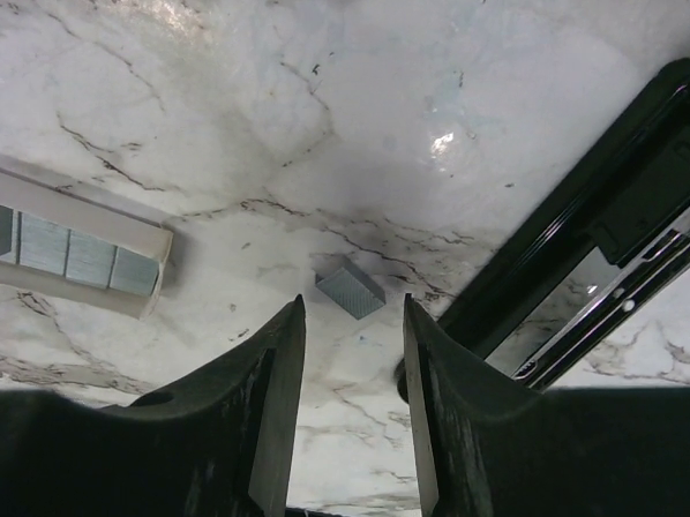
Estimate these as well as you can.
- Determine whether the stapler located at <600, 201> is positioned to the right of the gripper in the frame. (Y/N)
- Y
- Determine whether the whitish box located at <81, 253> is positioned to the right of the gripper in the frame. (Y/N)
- N
